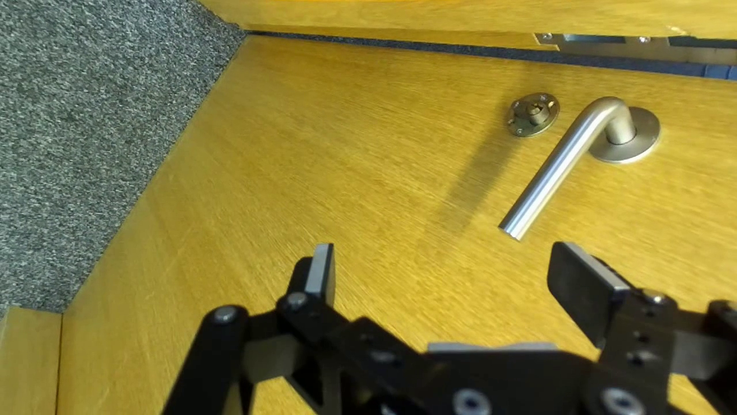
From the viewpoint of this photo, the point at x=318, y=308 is 0.11 m away.
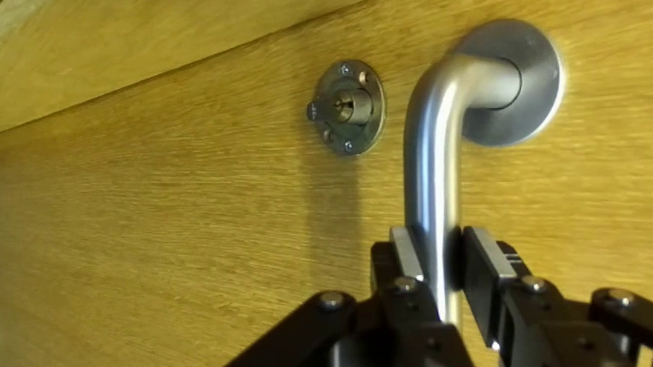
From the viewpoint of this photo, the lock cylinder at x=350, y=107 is 0.25 m away.
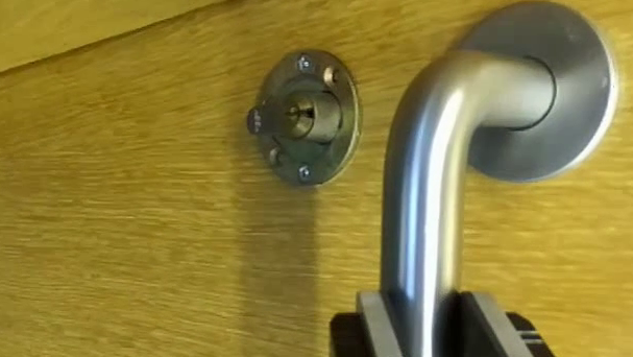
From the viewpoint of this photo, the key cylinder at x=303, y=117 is 0.25 m away.
